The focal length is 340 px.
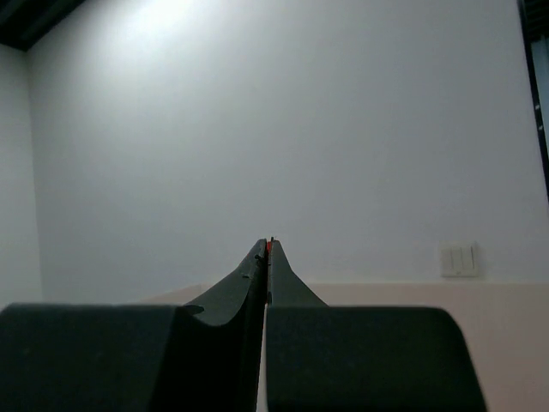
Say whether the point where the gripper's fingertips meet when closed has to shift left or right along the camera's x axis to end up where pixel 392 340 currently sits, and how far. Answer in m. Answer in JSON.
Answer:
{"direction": "right", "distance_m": 0.016}

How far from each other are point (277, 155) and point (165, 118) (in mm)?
573

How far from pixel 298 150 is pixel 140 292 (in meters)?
0.957

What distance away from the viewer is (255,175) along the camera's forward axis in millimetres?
1136

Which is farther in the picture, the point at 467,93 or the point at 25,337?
the point at 467,93

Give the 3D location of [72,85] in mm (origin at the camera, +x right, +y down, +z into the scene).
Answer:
(-1113, -627, 1768)

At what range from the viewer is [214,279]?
1.230 m

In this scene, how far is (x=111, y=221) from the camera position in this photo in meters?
1.574

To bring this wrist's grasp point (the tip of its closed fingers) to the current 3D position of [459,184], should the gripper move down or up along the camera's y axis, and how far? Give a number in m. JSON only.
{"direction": "up", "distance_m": 0.064}

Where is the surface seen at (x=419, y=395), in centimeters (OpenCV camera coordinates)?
(1.2, 1.7, 2.9)

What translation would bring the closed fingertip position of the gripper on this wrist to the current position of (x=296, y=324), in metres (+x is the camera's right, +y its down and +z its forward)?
(0.007, -0.007, -0.116)

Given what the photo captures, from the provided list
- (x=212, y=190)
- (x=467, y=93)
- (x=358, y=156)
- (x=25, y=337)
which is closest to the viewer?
(x=25, y=337)

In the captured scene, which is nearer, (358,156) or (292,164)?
(358,156)

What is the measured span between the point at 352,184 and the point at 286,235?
265 millimetres

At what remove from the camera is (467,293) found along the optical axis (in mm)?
777

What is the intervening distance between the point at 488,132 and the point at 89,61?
1.798 metres

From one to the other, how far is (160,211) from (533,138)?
1.256 metres

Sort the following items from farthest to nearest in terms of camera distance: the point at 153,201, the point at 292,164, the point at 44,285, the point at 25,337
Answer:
the point at 44,285, the point at 153,201, the point at 292,164, the point at 25,337

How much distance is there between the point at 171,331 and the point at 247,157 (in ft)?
3.728

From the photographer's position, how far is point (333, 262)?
990 millimetres

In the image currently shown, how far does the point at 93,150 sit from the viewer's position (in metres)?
1.654

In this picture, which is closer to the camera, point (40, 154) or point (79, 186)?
point (79, 186)

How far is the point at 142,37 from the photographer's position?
1.459 metres

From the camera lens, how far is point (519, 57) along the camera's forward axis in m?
0.751

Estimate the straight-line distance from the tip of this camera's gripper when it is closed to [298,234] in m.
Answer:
0.906

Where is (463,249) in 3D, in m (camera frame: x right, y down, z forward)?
(0.443, 0.112, 0.815)

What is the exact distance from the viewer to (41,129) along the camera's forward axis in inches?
76.47
